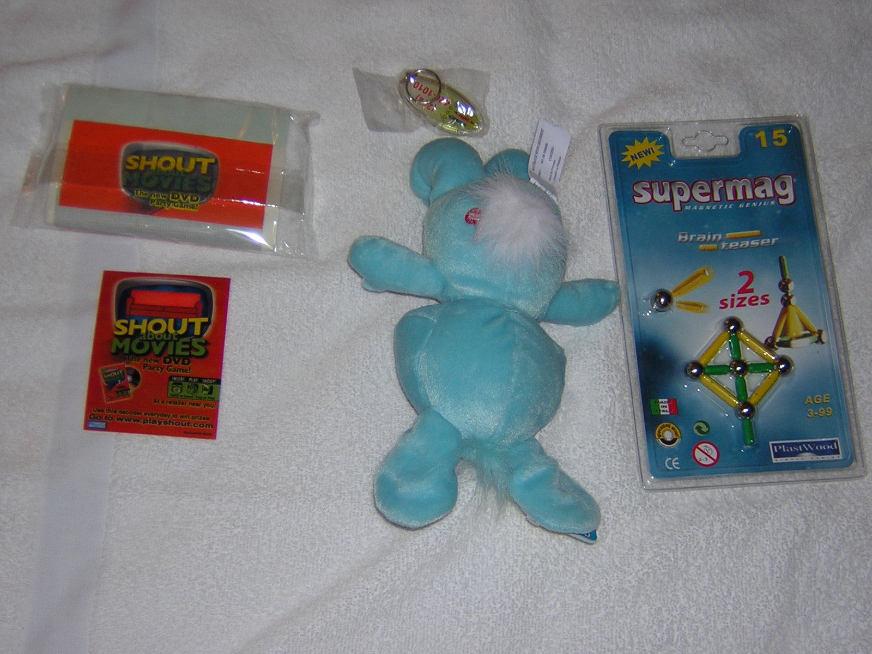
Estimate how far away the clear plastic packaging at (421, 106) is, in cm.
99.7
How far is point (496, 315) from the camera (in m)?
0.87
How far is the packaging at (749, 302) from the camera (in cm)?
96.4
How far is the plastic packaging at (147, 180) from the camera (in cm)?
96.4
